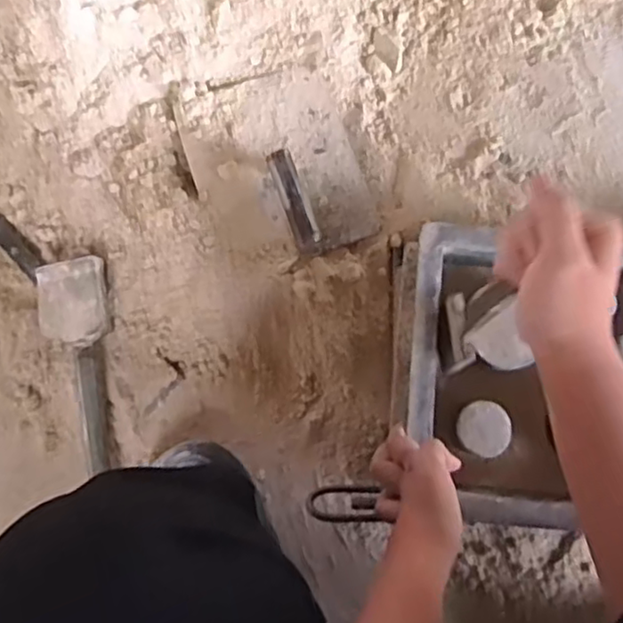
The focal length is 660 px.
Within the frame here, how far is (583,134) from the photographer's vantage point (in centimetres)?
72.3

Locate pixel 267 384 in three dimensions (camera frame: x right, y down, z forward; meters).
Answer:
(-0.043, 0.070, 0.691)

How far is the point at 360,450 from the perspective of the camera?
67.9cm

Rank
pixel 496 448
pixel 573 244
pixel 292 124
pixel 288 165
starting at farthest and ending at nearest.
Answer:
pixel 292 124, pixel 288 165, pixel 496 448, pixel 573 244

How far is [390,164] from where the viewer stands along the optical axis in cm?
70.0

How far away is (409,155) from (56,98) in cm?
36.4

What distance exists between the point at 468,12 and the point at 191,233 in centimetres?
41.6

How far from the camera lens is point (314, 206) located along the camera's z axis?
68.7 cm

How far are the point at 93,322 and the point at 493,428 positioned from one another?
1.240ft

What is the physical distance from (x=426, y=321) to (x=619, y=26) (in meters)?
0.470

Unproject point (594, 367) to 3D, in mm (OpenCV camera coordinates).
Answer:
(151, 29, 353)

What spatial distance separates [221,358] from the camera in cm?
69.4

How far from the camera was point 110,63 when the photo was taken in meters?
0.643

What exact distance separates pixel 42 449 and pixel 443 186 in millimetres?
477

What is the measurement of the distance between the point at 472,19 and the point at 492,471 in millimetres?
498

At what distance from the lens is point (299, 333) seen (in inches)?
26.74

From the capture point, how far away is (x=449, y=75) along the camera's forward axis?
0.739m

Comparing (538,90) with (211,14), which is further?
(538,90)

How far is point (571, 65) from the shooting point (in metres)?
0.730

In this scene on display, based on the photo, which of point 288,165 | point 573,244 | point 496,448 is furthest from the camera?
point 288,165

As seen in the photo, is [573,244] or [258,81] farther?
[258,81]

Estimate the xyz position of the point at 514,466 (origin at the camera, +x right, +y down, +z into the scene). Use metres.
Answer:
(0.182, 0.135, 0.610)

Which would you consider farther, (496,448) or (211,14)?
(211,14)
